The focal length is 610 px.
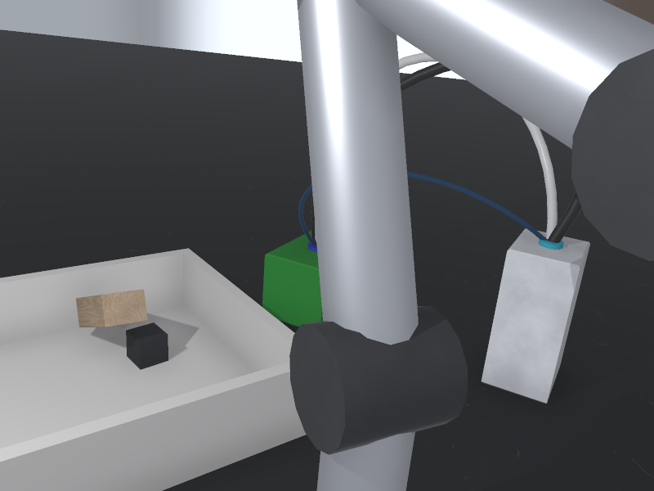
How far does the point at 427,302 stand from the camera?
2.817 feet

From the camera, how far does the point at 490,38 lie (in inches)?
10.06

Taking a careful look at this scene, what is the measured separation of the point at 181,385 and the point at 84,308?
136 millimetres

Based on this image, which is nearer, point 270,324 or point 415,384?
point 415,384

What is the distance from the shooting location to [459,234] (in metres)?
1.150

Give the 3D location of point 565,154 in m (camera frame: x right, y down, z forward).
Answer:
(0.783, -0.300, 2.016)

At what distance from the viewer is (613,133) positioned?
219 millimetres

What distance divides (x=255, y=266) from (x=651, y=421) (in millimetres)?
554

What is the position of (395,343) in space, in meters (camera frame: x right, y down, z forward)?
(0.036, 0.052, 0.328)

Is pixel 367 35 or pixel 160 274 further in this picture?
pixel 160 274

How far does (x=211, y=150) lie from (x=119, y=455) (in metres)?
1.270

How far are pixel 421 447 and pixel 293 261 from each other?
0.887 ft

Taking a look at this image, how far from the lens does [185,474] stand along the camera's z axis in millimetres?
497

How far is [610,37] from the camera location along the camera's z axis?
0.228 m

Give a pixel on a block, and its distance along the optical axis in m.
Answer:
[112,309], 0.602 m

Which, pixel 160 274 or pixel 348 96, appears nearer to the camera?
pixel 348 96

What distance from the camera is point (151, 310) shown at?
0.757 metres

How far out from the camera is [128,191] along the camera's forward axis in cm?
123.6

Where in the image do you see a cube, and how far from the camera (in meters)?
(147, 345), 0.636 meters
